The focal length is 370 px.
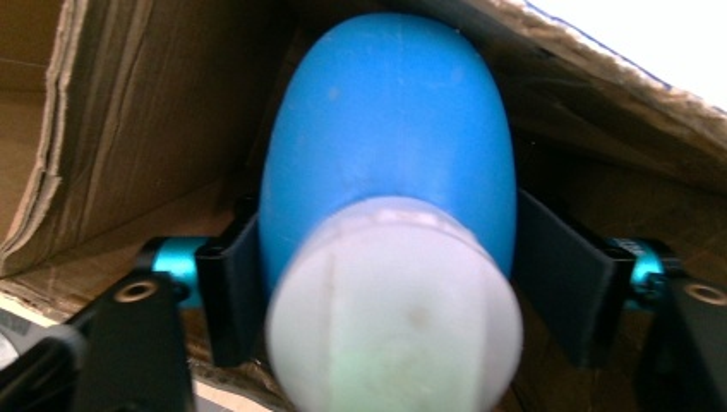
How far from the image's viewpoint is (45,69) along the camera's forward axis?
0.18 m

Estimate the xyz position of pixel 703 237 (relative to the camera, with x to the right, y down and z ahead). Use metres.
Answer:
(0.091, 0.008, 0.099)

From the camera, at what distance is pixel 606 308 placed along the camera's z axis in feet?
0.23

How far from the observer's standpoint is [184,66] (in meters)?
0.11

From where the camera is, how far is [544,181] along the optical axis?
0.20 metres

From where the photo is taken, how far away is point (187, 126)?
0.13m

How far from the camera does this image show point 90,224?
0.322 feet

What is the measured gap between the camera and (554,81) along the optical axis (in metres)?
0.08

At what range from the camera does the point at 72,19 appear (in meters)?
0.07

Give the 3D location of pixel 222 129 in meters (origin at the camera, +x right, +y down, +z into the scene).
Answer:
(-0.064, -0.035, 0.169)

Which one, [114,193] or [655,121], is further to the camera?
[114,193]

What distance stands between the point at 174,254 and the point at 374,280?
4.4 centimetres

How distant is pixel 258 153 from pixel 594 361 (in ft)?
0.68

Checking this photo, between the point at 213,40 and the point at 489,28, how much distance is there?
9.0 centimetres

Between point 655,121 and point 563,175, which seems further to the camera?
point 563,175

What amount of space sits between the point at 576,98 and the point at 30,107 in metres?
0.21

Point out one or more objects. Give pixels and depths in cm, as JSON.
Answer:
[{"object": "blue rubber bulb", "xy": [386, 129], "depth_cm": 7.0}]

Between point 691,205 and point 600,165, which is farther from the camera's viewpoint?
point 600,165
